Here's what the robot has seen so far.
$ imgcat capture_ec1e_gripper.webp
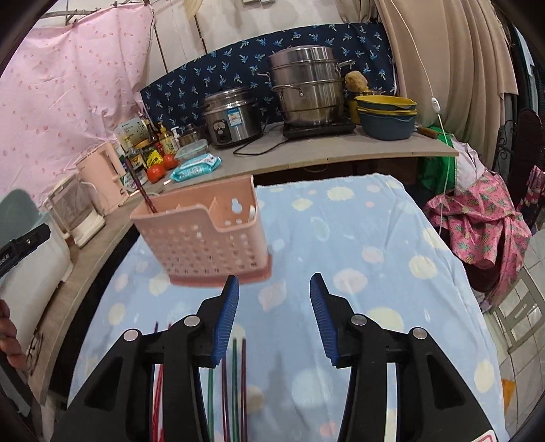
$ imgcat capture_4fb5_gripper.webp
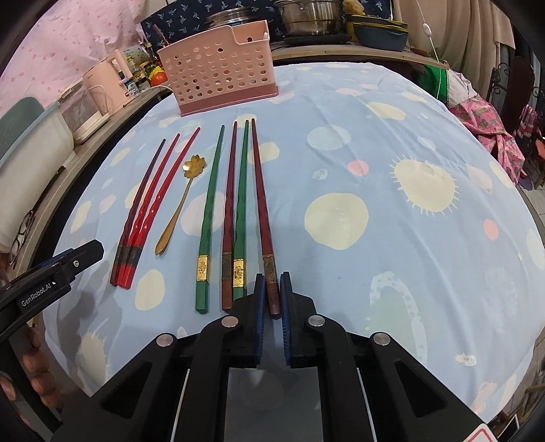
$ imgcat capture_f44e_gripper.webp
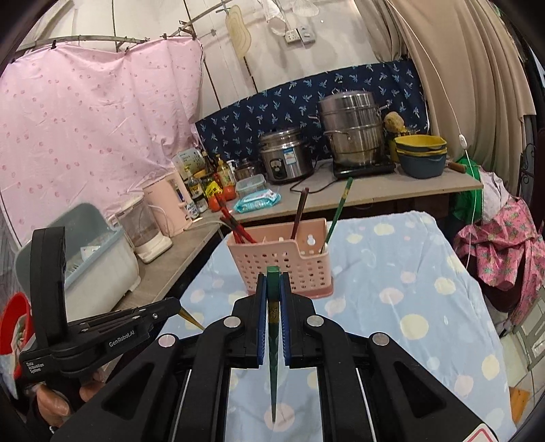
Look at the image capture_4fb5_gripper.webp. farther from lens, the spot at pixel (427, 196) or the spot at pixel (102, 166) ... the spot at pixel (102, 166)
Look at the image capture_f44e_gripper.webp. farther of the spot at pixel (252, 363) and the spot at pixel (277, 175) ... the spot at pixel (277, 175)
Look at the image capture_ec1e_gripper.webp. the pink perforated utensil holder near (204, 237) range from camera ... 27 centimeters
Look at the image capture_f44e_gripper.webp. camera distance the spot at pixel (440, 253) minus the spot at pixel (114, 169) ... -33 centimeters
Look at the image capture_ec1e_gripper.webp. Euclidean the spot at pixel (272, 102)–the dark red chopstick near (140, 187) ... 96 centimeters
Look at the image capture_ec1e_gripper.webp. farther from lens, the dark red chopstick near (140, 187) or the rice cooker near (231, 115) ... the rice cooker
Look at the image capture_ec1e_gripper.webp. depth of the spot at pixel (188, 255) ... 29 centimeters
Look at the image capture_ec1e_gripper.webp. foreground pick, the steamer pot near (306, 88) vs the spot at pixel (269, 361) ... the spot at pixel (269, 361)
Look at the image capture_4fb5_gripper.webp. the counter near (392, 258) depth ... 12 centimeters
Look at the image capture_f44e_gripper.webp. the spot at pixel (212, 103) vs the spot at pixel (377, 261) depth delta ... 82 centimeters
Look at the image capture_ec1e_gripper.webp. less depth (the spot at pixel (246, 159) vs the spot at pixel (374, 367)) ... the spot at pixel (374, 367)
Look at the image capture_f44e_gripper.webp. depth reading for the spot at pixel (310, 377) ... 26 centimeters
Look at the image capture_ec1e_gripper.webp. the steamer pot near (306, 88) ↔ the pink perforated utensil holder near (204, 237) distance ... 65 centimeters
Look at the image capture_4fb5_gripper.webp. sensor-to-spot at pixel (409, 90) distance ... 27 centimeters
